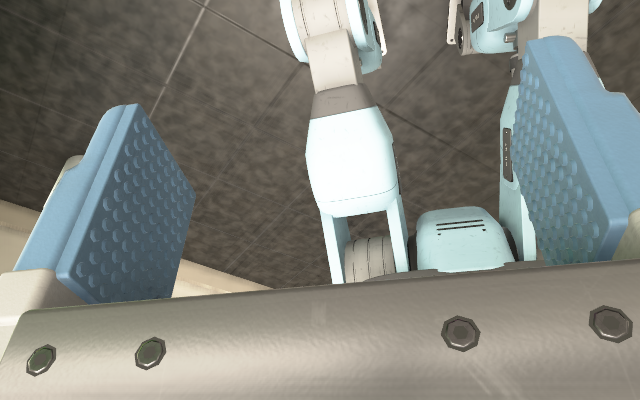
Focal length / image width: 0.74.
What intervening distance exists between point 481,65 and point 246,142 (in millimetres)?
774

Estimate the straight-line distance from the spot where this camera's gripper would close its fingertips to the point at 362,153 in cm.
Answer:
59.1

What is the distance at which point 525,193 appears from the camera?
121 millimetres

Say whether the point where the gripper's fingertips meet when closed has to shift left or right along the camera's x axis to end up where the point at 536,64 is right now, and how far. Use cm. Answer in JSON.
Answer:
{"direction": "right", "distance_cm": 4.3}

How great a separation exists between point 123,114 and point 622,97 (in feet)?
0.366

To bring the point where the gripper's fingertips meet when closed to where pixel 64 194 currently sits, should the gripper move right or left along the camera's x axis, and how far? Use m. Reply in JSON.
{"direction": "left", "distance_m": 0.060}

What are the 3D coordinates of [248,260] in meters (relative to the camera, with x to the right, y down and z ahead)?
(-0.327, 0.277, 2.178)

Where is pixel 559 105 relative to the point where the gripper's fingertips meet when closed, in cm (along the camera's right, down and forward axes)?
(4.3, 0.1, -3.7)

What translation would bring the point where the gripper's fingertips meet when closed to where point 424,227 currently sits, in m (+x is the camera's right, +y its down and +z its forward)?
(0.167, 0.064, 0.650)

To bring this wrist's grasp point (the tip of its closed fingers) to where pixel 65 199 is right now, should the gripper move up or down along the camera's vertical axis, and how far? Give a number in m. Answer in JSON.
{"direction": "down", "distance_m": 0.019}

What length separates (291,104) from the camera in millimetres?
1477

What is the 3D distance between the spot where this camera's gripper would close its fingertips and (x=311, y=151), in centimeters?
61.3

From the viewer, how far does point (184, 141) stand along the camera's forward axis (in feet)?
5.275

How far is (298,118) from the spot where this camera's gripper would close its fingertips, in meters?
1.412

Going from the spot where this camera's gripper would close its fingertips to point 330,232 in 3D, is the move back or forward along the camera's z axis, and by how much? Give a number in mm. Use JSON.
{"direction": "forward", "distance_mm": 653}

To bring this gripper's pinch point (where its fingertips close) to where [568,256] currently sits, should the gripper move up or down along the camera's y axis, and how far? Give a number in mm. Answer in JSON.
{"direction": "down", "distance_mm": 30}

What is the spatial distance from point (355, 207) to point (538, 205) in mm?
645

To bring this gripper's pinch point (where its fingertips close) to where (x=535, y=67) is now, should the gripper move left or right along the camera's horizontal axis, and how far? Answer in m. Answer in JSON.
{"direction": "right", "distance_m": 0.043}

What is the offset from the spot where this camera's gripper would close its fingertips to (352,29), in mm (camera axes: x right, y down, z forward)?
(45, -238, 589)

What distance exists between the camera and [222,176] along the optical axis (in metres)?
1.740
